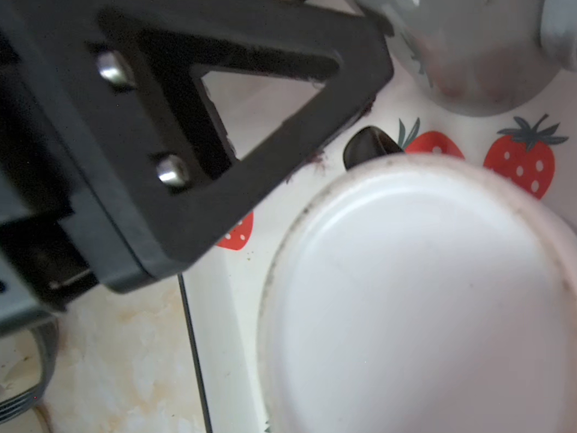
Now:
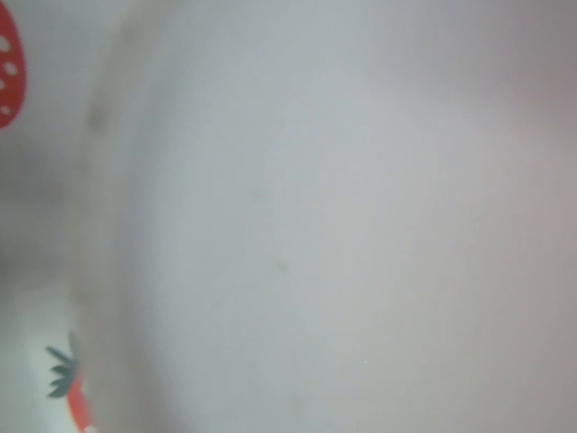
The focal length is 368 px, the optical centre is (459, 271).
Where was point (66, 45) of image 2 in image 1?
[274, 192]
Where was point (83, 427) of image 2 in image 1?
out of view
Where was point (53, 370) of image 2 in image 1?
[268, 413]
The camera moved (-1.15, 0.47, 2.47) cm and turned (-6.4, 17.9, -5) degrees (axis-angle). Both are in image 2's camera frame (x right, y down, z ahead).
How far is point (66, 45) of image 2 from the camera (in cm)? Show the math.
Match in image 1: (274, 192)
Lens distortion: small, but non-square pixels can throw off triangulation
Estimated depth ≈ 13.6 cm
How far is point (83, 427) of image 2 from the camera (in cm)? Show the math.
Match in image 1: out of view, so can't triangulate
Estimated depth ≈ 14.7 cm
